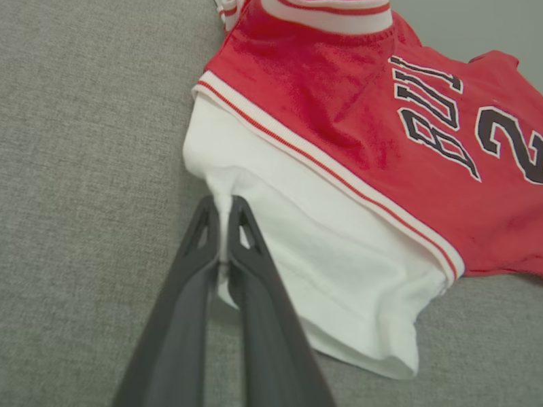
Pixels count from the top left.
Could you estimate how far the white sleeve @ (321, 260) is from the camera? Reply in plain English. Looking through the camera, the white sleeve @ (321, 260) is about 5.9 in away.
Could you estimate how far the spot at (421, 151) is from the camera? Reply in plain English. Looking through the camera, the spot at (421, 151) is about 9.1 in away.
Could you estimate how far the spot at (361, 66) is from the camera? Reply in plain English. Looking through the camera, the spot at (361, 66) is about 7.9 in away.
